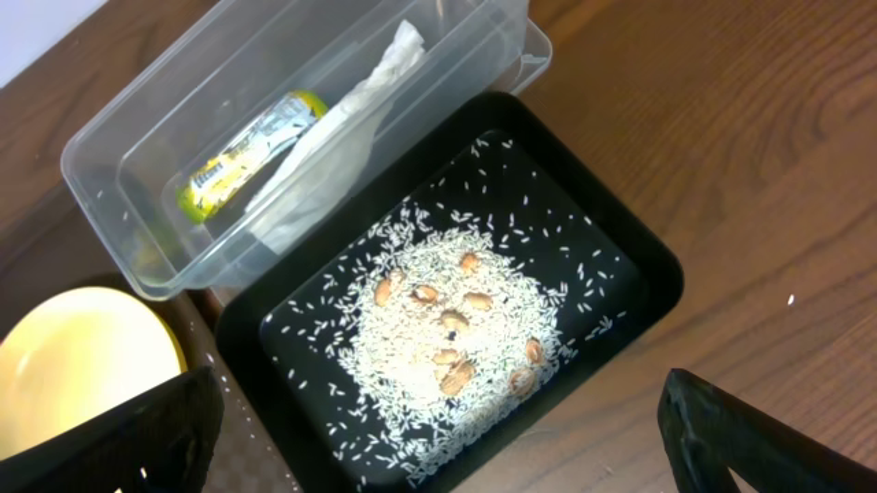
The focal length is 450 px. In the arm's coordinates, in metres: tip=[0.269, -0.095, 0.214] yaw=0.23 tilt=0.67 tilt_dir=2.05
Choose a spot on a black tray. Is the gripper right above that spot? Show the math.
Black tray: at (491, 149)
Where the gripper would land: (496, 365)
Offset right in the picture ≈ -0.001 m
Offset up in the picture ≈ 0.158 m
Picture right, in the arm's axes = (cos(yaw), sin(yaw)) = (cos(0.23), sin(0.23)) = (0.974, 0.228)
Picture up, in the arm's axes = (-sin(yaw), cos(yaw)) = (-0.228, 0.974)
Move = offset right · picture right + offset up · picture up = -0.001 · (0.974, 0.228) + 0.158 · (-0.228, 0.974) = (-0.037, 0.154) m
Goal = tip + move = (0.269, -0.095) + (-0.037, 0.154) = (0.232, 0.059) m
Length of the move = √((-0.037)² + 0.154²) = 0.158 m
Lined up (within 0.02 m)? 0.158 ≥ 0.02, so no
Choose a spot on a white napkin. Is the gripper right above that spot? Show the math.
White napkin: at (315, 193)
Where the gripper would land: (496, 365)
Offset right in the picture ≈ -0.117 m
Offset up in the picture ≈ 0.114 m
Picture right, in the arm's axes = (cos(yaw), sin(yaw)) = (cos(0.23), sin(0.23)) = (0.974, 0.228)
Picture up, in the arm's axes = (-sin(yaw), cos(yaw)) = (-0.228, 0.974)
Move = offset right · picture right + offset up · picture up = -0.117 · (0.974, 0.228) + 0.114 · (-0.228, 0.974) = (-0.140, 0.084) m
Goal = tip + move = (0.269, -0.095) + (-0.140, 0.084) = (0.129, -0.011) m
Length of the move = √((-0.140)² + 0.084²) = 0.163 m
Lined up (within 0.02 m)? 0.163 ≥ 0.02, so no
